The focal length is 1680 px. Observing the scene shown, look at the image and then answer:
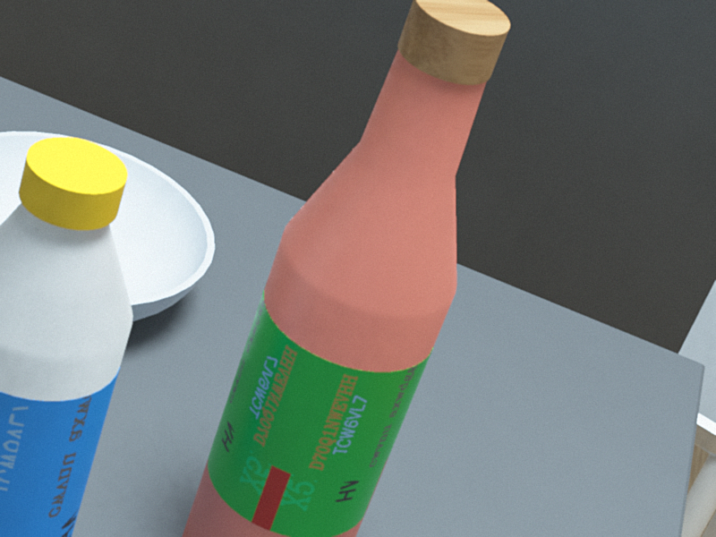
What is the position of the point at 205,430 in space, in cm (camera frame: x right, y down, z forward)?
(-6.1, 6.5, 67.4)

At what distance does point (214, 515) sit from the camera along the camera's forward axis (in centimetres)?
58.8

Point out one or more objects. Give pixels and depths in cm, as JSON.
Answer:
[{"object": "bottle", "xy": [353, 300], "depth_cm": 52.5}]

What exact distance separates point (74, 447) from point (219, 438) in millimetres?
72

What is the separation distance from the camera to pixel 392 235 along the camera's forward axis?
520 mm

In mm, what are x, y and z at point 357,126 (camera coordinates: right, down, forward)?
(0, -85, 1003)

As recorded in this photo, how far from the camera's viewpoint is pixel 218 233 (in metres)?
0.797

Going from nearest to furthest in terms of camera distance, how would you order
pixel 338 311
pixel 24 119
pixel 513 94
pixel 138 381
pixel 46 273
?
pixel 46 273, pixel 338 311, pixel 138 381, pixel 24 119, pixel 513 94

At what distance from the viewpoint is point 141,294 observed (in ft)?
2.381

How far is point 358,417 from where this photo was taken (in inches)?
21.66

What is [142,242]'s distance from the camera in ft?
2.474

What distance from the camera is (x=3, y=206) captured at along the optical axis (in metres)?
0.747

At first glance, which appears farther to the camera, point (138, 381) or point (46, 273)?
point (138, 381)

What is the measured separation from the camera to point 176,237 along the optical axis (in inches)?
29.47

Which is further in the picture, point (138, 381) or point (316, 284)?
point (138, 381)

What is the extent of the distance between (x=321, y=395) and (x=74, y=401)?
0.082m

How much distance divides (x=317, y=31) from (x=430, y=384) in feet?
1.004

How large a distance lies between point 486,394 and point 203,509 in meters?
0.198
